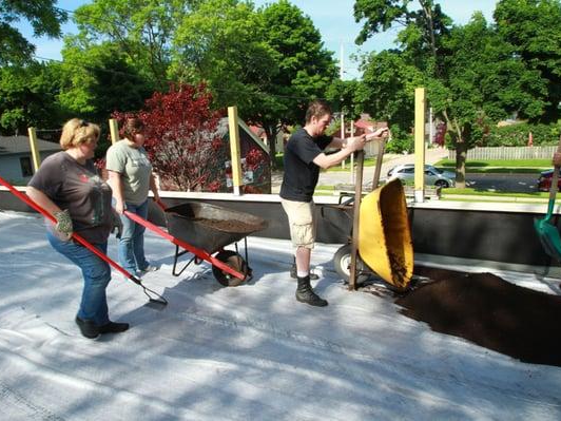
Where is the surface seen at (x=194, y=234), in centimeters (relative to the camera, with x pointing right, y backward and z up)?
(-70, -340, -20)

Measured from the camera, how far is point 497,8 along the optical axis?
50.1ft

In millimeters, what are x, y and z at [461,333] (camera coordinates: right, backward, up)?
(1193, -2777, -814)

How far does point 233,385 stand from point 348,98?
66.1ft

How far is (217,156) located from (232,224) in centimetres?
506

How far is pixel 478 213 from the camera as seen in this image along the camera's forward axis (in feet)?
13.6

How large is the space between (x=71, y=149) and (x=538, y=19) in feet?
54.3

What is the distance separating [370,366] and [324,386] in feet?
1.18

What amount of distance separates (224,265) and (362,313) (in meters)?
1.21

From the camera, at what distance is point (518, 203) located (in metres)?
4.10

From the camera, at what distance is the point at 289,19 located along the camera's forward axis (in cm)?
3090

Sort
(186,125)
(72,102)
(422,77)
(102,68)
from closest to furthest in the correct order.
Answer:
(186,125) < (422,77) < (102,68) < (72,102)

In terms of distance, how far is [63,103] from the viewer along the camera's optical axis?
2906cm

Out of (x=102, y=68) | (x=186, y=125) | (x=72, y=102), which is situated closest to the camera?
(x=186, y=125)

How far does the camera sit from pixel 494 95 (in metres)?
14.6

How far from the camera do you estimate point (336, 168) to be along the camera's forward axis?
33843 millimetres

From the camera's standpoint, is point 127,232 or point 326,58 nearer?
point 127,232

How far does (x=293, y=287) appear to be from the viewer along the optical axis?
3732 millimetres

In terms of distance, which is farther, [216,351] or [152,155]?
[152,155]

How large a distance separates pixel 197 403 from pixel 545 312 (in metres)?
2.43

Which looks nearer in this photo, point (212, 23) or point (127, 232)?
point (127, 232)

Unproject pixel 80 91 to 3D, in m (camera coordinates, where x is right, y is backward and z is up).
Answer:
(-13.12, -27.30, 7.82)

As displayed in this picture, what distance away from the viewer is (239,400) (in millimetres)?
2103
